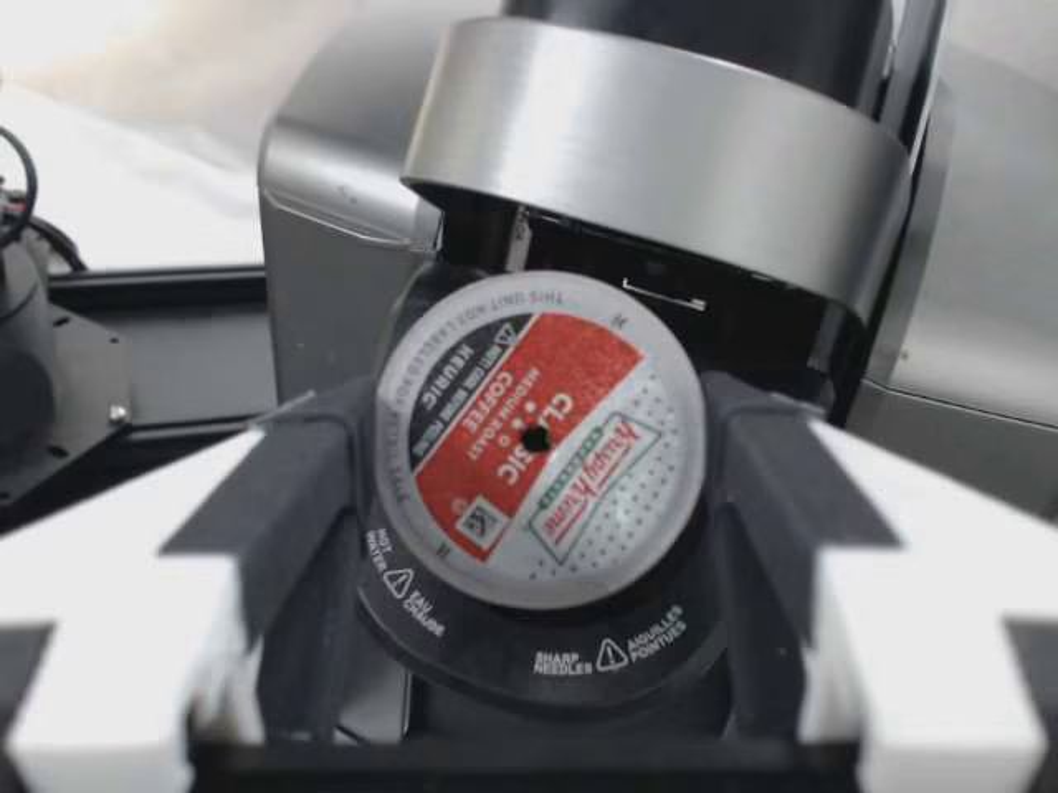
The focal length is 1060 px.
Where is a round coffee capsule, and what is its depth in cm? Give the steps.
Position in the image: (508, 503)
Opposite edges: (540, 273), (540, 608)
Size in the image = 608 − 273 = 335 px
True size ≈ 3.9 cm
Distance = focal length × true size / size in the image = 1060 × 3.9 / 335 = 12.3 cm
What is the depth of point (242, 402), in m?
0.639
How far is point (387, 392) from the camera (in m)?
0.123
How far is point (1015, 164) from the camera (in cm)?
29.6
